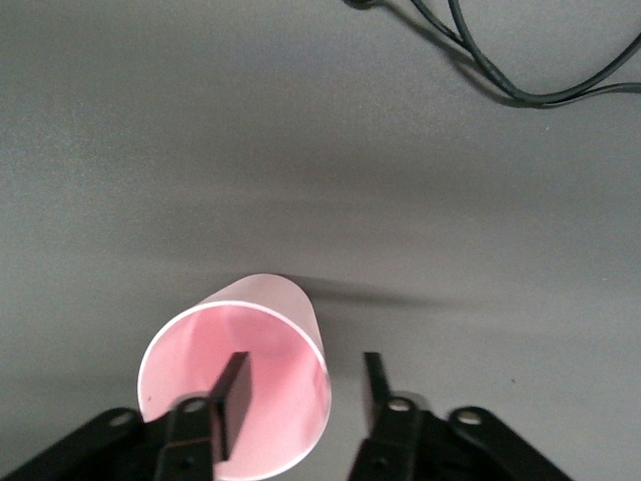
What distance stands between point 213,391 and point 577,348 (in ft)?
0.726

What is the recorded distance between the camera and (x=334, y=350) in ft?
0.780

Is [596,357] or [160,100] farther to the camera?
[596,357]

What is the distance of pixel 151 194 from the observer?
0.223m

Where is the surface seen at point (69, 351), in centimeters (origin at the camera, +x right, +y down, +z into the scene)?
(-15.7, 6.8, 23.8)

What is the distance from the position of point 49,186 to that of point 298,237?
14.8 centimetres

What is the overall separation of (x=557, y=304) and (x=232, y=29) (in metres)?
0.245

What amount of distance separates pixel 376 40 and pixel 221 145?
4.04 inches

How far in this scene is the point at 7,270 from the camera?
0.230m

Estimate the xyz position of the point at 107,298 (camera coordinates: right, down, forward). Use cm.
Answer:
(-13.0, 3.4, 23.3)

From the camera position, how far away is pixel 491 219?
0.225 meters

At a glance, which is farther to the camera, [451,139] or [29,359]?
[29,359]

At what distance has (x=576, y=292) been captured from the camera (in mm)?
231

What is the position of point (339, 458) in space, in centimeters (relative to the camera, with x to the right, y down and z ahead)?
(1.0, 14.0, 24.9)

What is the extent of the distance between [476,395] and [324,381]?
0.128 metres

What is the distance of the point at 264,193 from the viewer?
0.223 meters

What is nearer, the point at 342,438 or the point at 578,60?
the point at 578,60

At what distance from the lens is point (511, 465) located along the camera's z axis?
0.294 feet

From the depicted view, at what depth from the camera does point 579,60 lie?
0.211m

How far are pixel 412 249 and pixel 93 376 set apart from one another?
21.2 centimetres

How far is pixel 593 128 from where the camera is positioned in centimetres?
21.6
